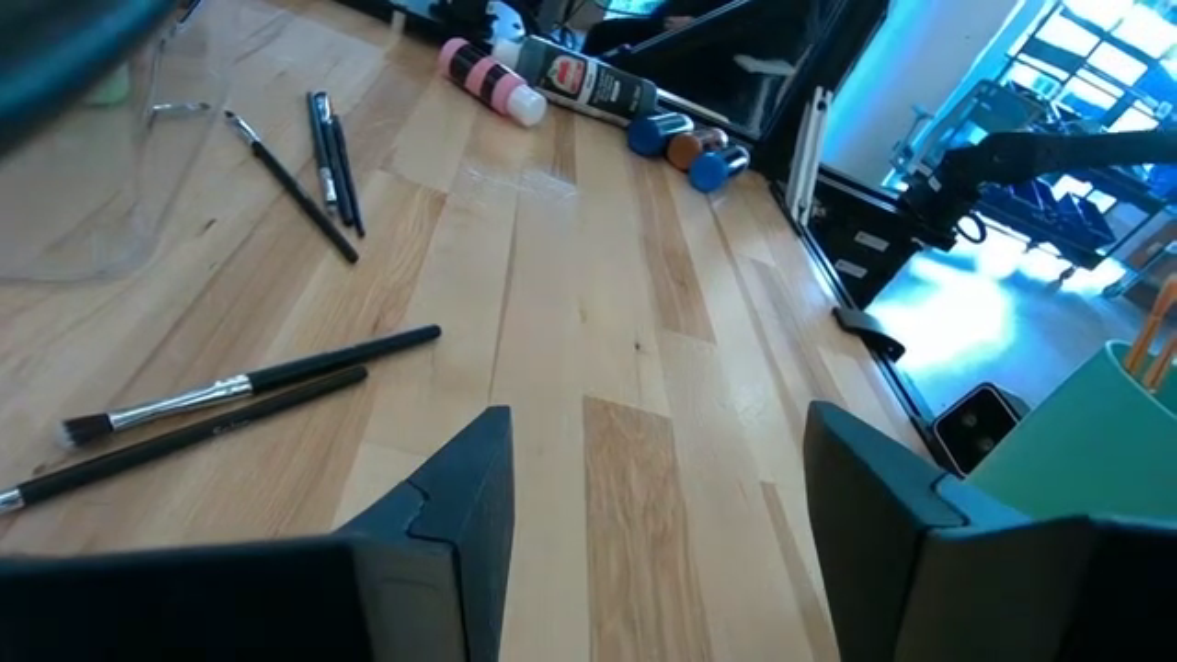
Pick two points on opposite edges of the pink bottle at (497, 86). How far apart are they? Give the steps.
True span ~ 10.6 cm
Edge pixels: (441, 49), (541, 115)
Span in the image = sqrt((541 - 441)**2 + (115 - 49)**2) = 120 px
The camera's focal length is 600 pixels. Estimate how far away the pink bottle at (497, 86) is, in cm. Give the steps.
Distance = focal length * true span / span in the image = 600 * 10.6 / 120 = 53.0 cm
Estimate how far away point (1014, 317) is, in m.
3.528
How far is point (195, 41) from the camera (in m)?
0.392
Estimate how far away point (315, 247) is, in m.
0.284
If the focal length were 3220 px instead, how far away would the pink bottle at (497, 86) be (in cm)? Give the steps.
Distance = focal length * true span / span in the image = 3220 * 10.6 / 120 = 284.4 cm
